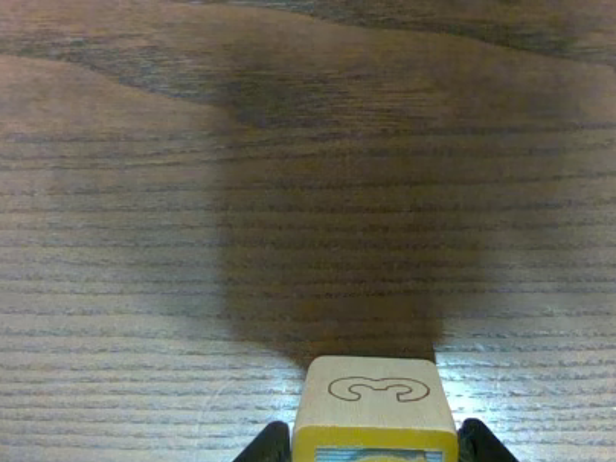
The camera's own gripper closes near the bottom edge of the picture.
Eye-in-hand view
Lateral shift needed to align the end effector with the yellow-faced cube?
Right: 0.2 cm.
How far away does the yellow-faced cube sit from the point where this was shot?
1: 8.5 cm
2: 13.4 cm
3: 33.0 cm
4: 21.0 cm
1
